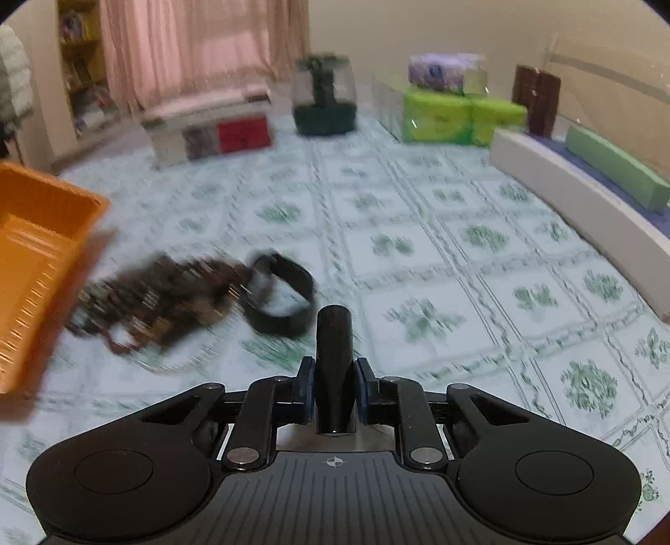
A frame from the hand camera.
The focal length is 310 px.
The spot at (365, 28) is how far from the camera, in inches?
about 38.8 inches
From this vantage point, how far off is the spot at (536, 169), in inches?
about 12.8 inches
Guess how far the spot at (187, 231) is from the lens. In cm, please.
about 30.6 centimeters
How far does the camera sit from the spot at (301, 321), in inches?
about 7.7 inches
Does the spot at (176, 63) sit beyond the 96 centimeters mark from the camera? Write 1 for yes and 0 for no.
1
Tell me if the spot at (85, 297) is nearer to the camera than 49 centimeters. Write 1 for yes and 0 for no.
1
